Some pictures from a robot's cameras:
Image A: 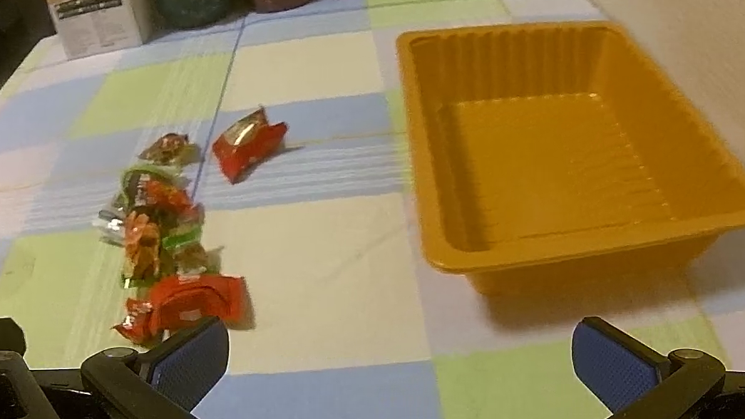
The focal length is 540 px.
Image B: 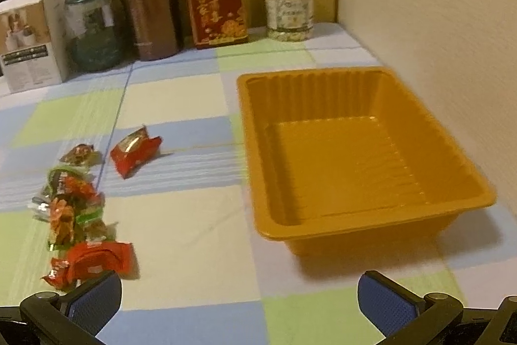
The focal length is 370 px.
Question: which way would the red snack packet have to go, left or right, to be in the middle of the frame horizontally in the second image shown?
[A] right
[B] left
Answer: A

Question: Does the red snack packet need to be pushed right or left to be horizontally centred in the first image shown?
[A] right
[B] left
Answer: A

